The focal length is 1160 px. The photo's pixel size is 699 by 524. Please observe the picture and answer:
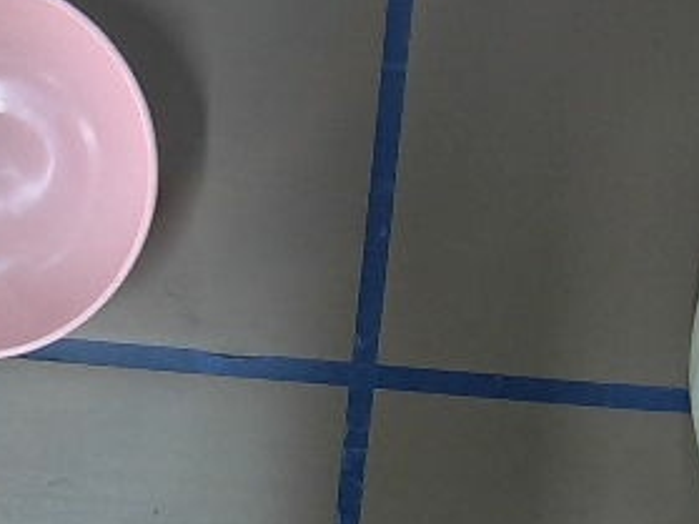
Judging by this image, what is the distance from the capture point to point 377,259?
461 mm

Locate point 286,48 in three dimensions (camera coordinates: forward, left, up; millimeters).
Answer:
(452, 25, 81)

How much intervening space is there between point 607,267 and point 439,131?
8.4cm

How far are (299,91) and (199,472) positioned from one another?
15.6 cm

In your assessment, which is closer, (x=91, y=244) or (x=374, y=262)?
(x=91, y=244)

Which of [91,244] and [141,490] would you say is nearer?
[91,244]

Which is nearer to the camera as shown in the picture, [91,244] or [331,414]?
[91,244]

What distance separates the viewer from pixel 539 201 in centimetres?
46.4

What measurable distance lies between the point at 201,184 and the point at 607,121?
0.158 metres

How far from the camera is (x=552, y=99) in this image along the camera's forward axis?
46.2 centimetres

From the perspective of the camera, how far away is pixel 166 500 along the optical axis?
18.11 inches

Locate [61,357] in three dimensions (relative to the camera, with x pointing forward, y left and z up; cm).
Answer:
(45.2, 11.5, -3.8)

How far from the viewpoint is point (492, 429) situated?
468mm

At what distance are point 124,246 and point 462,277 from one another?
0.448 feet

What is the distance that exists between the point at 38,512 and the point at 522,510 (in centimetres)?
19.6

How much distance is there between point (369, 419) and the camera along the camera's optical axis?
464mm

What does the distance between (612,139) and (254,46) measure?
0.467 feet

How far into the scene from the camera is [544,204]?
46.4 cm

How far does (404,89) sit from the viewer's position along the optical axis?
0.457 meters

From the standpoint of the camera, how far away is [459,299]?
46.4 cm

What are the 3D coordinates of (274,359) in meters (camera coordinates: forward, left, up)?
(0.460, 0.030, -0.039)
